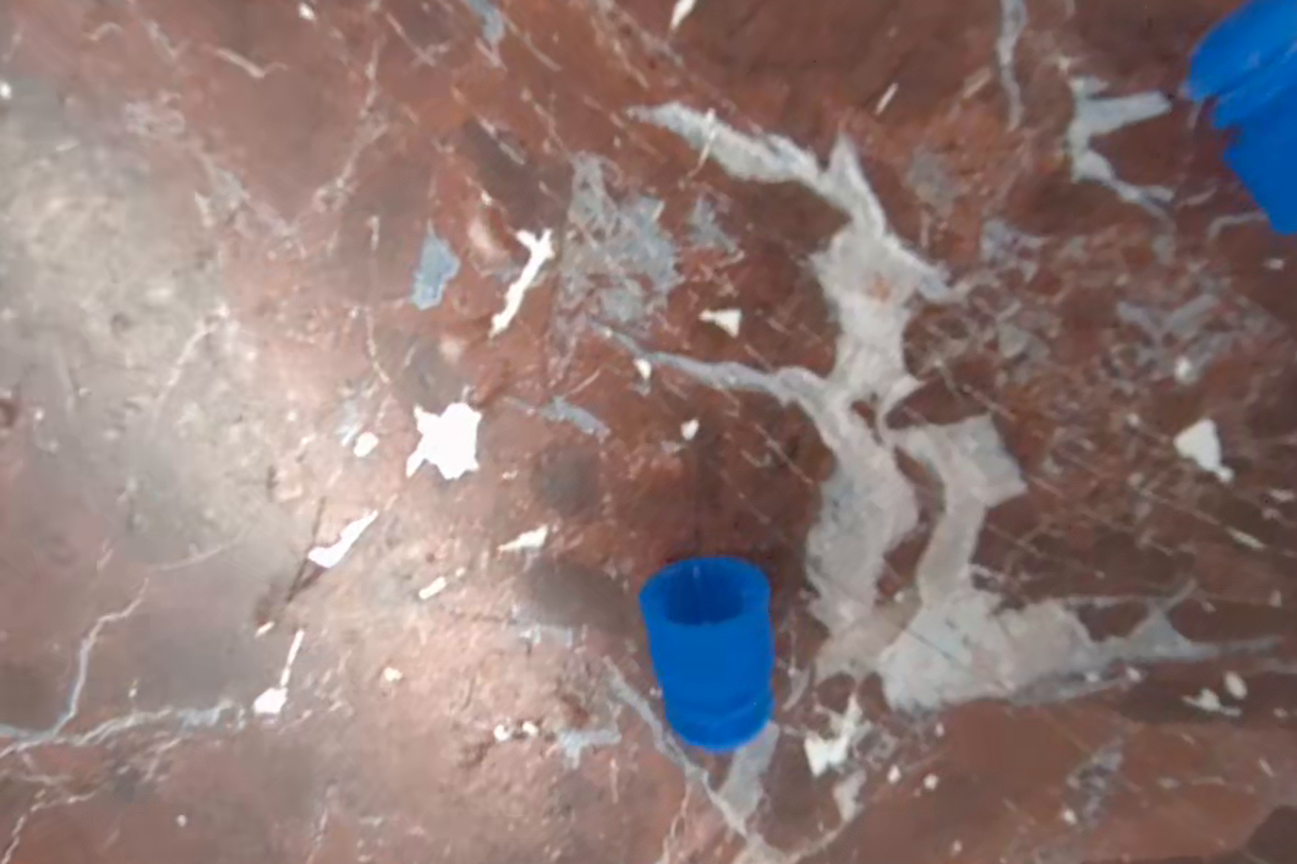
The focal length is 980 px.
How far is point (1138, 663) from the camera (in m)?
0.130
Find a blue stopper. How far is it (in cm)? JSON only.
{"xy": [705, 598], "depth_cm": 12.2}
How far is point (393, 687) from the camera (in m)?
0.139
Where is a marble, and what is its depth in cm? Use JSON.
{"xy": [32, 51], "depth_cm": 11.8}
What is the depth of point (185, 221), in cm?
12.3
